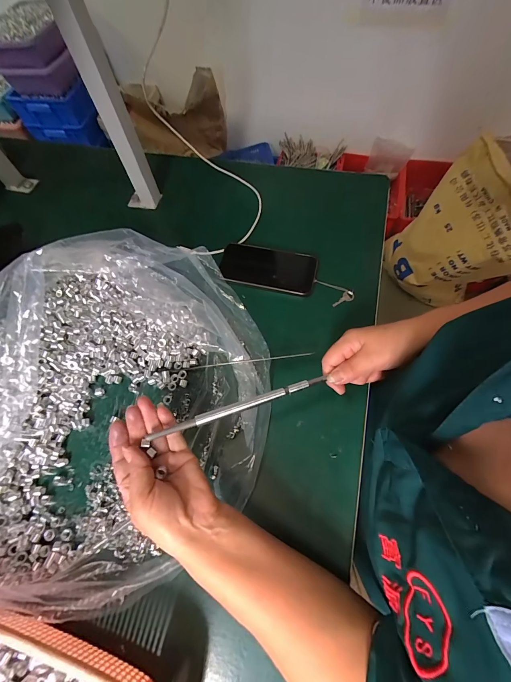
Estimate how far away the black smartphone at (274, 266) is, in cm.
48.9
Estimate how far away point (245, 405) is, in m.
0.332
